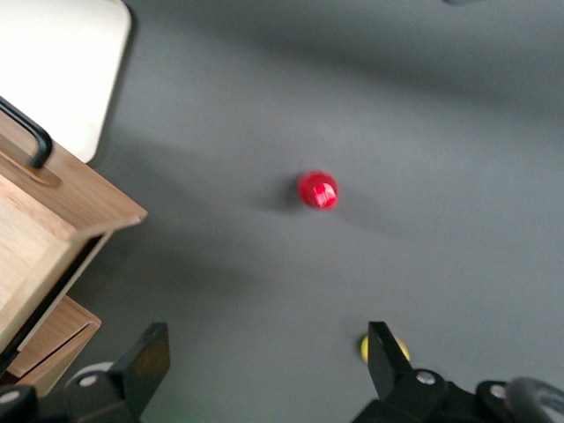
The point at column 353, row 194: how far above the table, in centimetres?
0.0 centimetres
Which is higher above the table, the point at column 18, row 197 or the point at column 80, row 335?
the point at column 18, row 197
